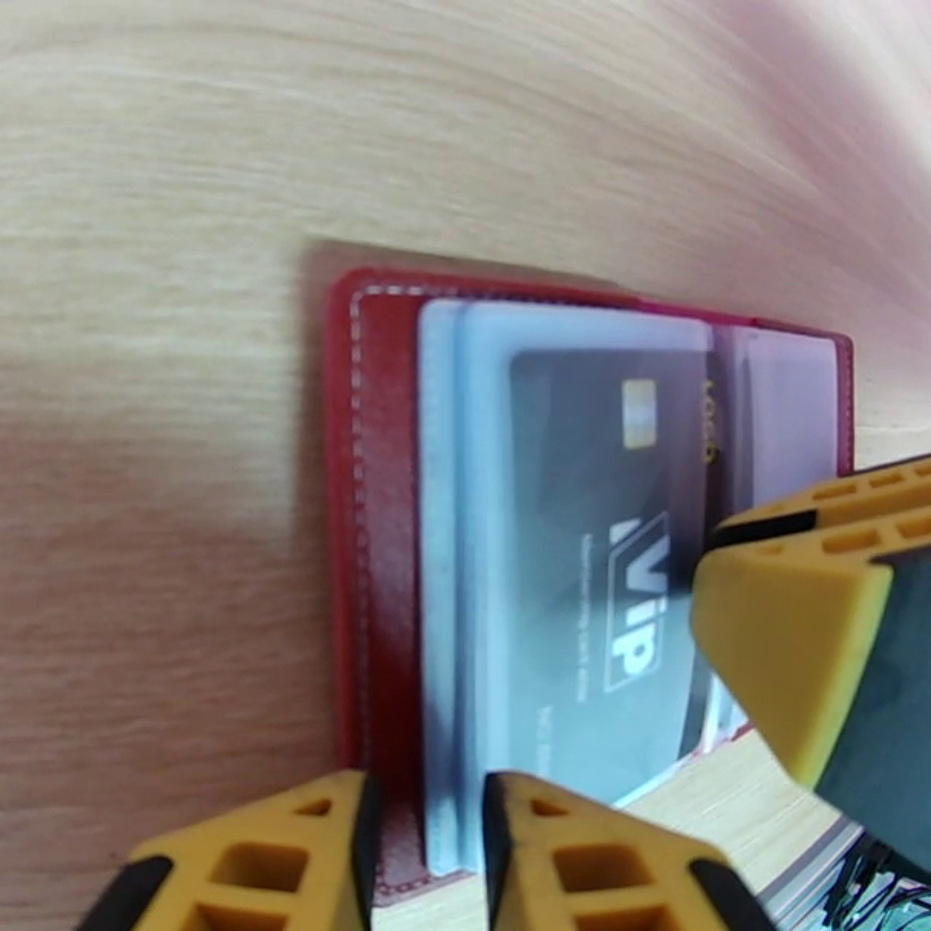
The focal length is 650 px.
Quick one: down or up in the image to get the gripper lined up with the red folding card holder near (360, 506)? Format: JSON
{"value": "up"}
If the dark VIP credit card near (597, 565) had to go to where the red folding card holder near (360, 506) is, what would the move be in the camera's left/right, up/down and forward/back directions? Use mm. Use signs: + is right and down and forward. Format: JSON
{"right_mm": -36, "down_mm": -10, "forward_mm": -16}
